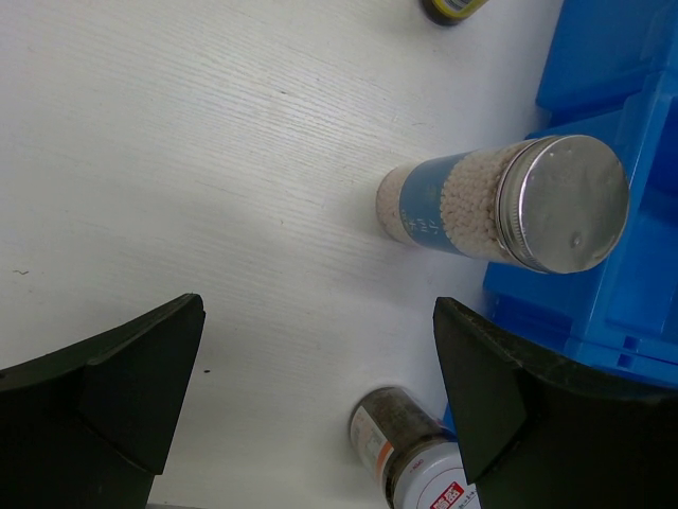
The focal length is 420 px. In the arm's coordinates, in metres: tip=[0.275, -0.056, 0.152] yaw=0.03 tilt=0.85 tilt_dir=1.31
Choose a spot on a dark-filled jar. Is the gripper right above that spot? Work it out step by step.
Dark-filled jar: pixel (403, 451)
Spot straight below the gripper: (260, 266)
Gap right in the image: about 0.073 m
Gap up in the image: about -0.105 m
Image right, in the arm's axes = (cos(yaw), sin(yaw)) = (cos(0.03), sin(0.03)) = (1.000, 0.030)
Image up, in the arm's axes = (-sin(yaw), cos(yaw)) = (-0.030, 1.000)
Move = gap right * image right + gap up * image up = 0.073 * (1.000, 0.030) + (-0.105) * (-0.030, 1.000) = (0.076, -0.103) m
New position = tip + move = (0.275, -0.056) + (0.076, -0.103) = (0.351, -0.159) m
Length of the move = sqrt(0.076^2 + (-0.103)^2) = 0.128 m
Lined up (within 0.02 m)? 0.128 >= 0.02, so no
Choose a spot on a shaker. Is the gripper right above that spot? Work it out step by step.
Shaker: pixel (503, 207)
Spot straight below the gripper: (260, 266)
Gap right in the image: about 0.080 m
Gap up in the image: about 0.036 m
Image right, in the arm's axes = (cos(yaw), sin(yaw)) = (cos(0.03), sin(0.03)) = (1.000, 0.030)
Image up, in the arm's axes = (-sin(yaw), cos(yaw)) = (-0.030, 1.000)
Move = gap right * image right + gap up * image up = 0.080 * (1.000, 0.030) + 0.036 * (-0.030, 1.000) = (0.079, 0.038) m
New position = tip + move = (0.275, -0.056) + (0.079, 0.038) = (0.354, -0.018) m
Length of the move = sqrt(0.079^2 + 0.038^2) = 0.088 m
Lined up (within 0.02 m)? 0.088 >= 0.02, so no
